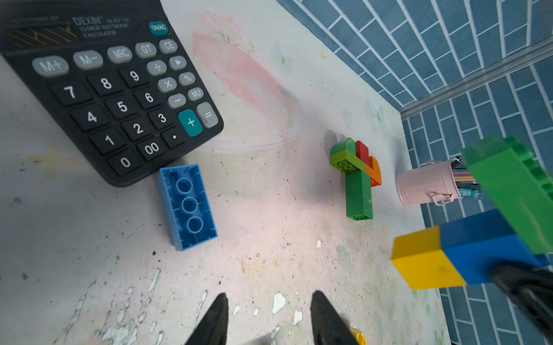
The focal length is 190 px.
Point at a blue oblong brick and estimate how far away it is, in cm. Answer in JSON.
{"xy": [188, 206], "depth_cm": 16.8}
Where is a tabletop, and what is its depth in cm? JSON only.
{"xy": [269, 239], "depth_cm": 23.1}
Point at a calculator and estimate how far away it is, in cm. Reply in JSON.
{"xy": [105, 90], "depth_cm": 13.9}
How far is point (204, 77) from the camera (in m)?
0.22
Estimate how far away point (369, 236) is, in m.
0.38
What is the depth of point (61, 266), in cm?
12.4
